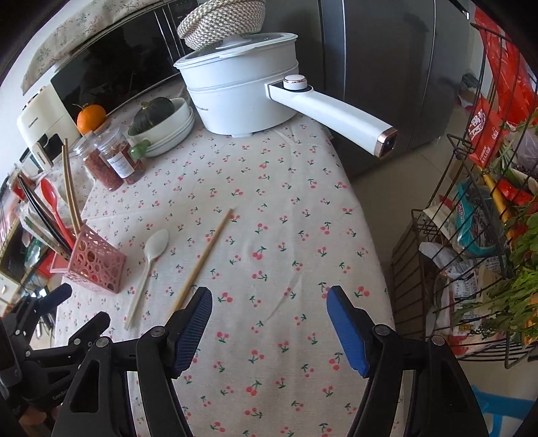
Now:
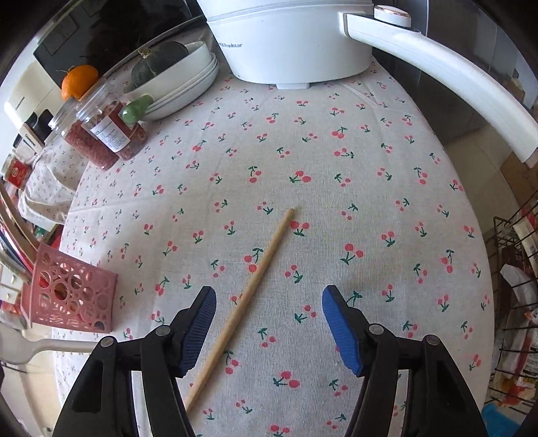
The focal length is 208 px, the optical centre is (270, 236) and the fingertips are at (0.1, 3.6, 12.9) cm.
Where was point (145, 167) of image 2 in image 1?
[145, 190]
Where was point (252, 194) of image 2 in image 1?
[211, 203]
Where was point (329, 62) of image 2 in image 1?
[262, 117]
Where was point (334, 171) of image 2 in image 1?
[256, 187]
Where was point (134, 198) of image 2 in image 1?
[138, 209]
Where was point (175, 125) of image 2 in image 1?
[165, 162]
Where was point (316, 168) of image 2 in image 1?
[247, 187]
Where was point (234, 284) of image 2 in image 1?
[199, 248]
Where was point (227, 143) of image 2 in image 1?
[198, 175]
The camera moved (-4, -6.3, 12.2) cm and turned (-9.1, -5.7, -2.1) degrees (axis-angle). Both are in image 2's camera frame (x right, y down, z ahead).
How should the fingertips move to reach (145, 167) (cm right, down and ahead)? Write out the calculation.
In image 1: (145, 190)
Lens distortion: too large to triangulate
Depth by eye ≈ 22.1 cm
Right of the camera ≈ -16.1 cm
Down from the camera ≈ -8.9 cm
Offset = (right, down, depth) - fingertips = (-16.1, -8.9, 22.1) - (0.1, 3.6, 12.9) = (-16.2, -12.5, 9.2) cm
Is that point where the fingertips would close? no
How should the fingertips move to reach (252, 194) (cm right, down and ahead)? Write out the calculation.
In image 1: (211, 203)
Lens distortion: small
Corrected for the turn = (211, 203) rotated by (9.1, 5.7, 2.1) degrees = (233, 167)
Disparity in y = 167 - 194 = -27 px
Pixels from centre = 167 - 236 = -69 px
Depth = (focal length × move down - pixels from centre × move ahead) / disparity = (208 × (-6.3) - (-69) × 12.2) / (-27) = (-1310.4 - (-841.8)) / (-27) = -468.6 / (-27) = 17.4 cm
Right of the camera = (x - centre x) × depth / focal length = (252 - 270) × 17.4 / 208 = -1.5 cm
Down from the camera = (y - centre y) × depth / focal length = (194 - 236) × 17.4 / 208 = -3.5 cm
Offset = (right, down, depth) - fingertips = (-1.5, -3.5, 17.4) - (0.1, 3.6, 12.9) = (-1.6, -7.1, 4.5) cm
Is that point where the fingertips would close? no
